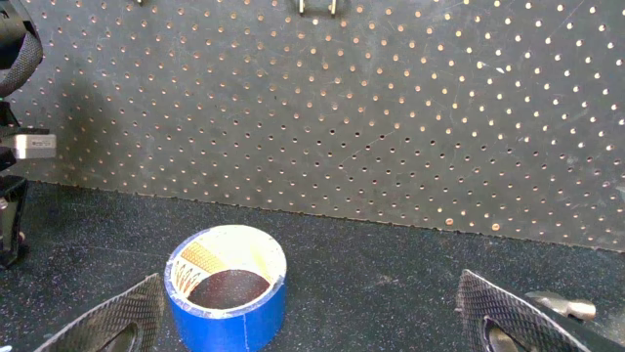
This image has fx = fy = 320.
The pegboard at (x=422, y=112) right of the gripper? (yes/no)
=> Yes.
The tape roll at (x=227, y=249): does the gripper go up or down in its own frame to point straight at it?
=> Down.
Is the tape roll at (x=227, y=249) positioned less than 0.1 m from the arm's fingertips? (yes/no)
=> No.
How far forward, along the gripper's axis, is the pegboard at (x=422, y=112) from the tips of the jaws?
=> ~23.7 cm.
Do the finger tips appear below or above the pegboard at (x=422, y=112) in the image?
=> Below.
